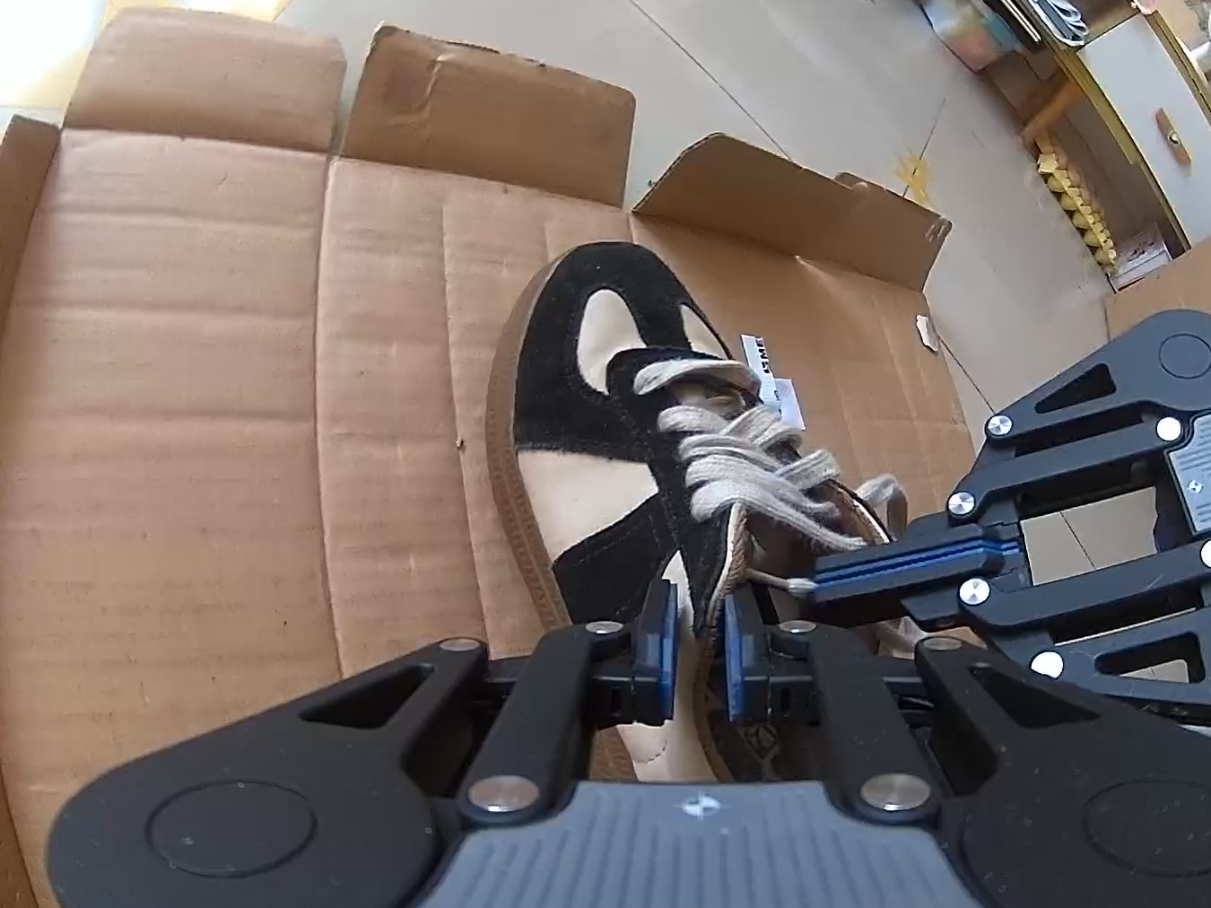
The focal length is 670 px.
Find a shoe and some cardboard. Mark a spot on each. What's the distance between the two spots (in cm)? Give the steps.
Shoe: pixel (640, 462), depth ≈ 19.7 cm
Cardboard: pixel (251, 328), depth ≈ 18.9 cm
Difference in the image plane ≈ 14.3 cm
Depth difference = 19.7 − 18.9 = 0.8 cm
Total distance = √(difference in the image plane² + depth difference²) = √(14.3² + 0.8²) = 14.3 cm
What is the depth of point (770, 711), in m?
0.10
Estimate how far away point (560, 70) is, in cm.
28.2
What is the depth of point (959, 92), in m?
0.96
